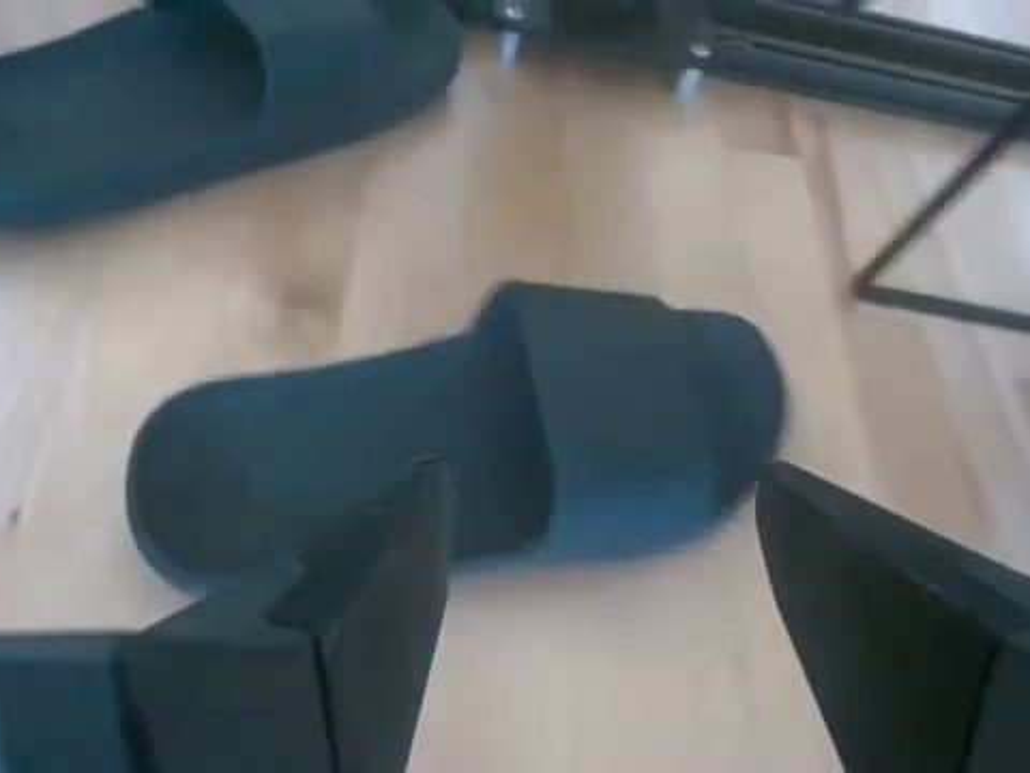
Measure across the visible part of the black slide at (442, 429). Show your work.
True span ~ 23.1 cm
Edge pixels: (130, 451), (783, 406)
Span in the image = sqrt((783 - 130)**2 + (451 - 406)**2) = 655 px
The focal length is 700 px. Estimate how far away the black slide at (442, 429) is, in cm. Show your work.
Depth = focal length * true span / span in the image = 700 * 23.1 / 655 = 24.7 cm
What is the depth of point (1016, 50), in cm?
46.1
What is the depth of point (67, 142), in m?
0.266
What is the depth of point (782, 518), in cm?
9.7
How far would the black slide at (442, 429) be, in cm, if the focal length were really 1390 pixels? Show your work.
Depth = focal length * true span / span in the image = 1390 * 23.1 / 655 = 49.0 cm
